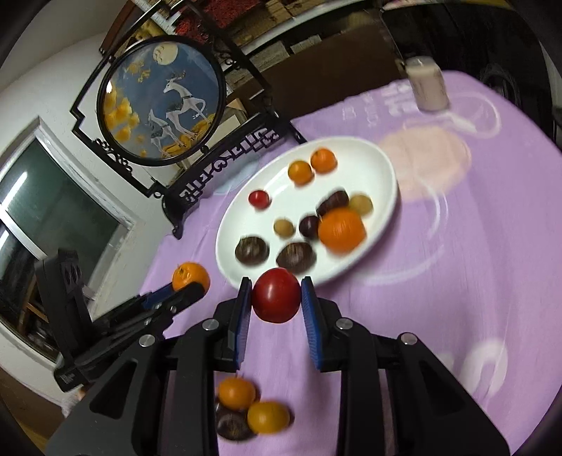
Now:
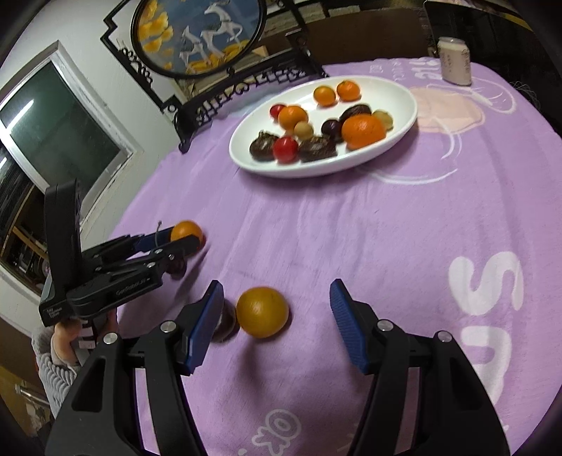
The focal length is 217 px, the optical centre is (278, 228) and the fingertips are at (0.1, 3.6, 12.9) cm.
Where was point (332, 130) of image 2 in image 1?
[310, 230]
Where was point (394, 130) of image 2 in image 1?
[374, 215]
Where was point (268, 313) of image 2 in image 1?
[270, 420]
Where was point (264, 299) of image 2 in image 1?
[266, 411]
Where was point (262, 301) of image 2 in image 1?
[264, 413]
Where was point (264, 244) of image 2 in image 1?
[263, 355]
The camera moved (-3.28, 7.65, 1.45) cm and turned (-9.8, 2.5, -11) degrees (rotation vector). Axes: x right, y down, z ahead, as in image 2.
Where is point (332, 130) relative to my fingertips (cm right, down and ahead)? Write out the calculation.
Match in image 1: (310, 230)
Lens distortion: too large to triangulate
Depth ≈ 21.8 cm
Right of the camera ≈ 6.1 cm
Down from the camera ≈ -10.9 cm
From the fingertips = (right, down, depth) - fingertips = (6.1, -10.9, 21.8) - (0.1, 3.6, 12.9) = (6.0, -14.5, 8.9) cm
Is that point where the fingertips would close? no
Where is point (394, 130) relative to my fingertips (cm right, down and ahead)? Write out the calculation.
Match in image 1: (374, 215)
Lens distortion: too large to triangulate
Depth ≈ 20.2 cm
Right of the camera ≈ 13.2 cm
Down from the camera ≈ -11.2 cm
From the fingertips = (right, down, depth) - fingertips = (13.2, -11.2, 20.2) - (0.1, 3.6, 12.9) = (13.1, -14.8, 7.3) cm
Is that point where the fingertips would close? no
